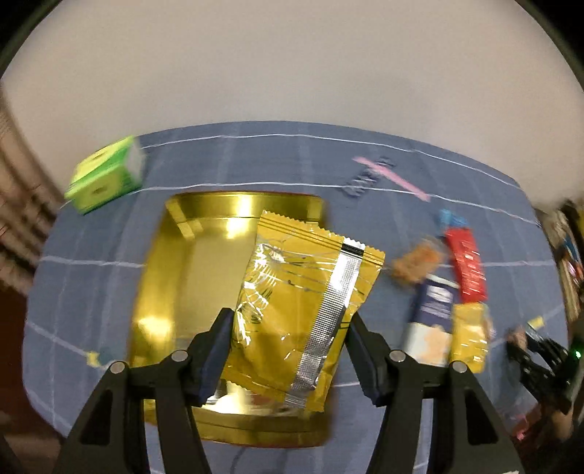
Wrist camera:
From the red packet @ column 459, row 237 to the yellow packet @ column 309, row 277 it is 10.4 inches.
Of the red packet @ column 459, row 237 and the yellow packet @ column 309, row 277, the shallower in depth is the yellow packet.
Side to side, the width of the yellow packet @ column 309, row 277 is about 2.2 inches.
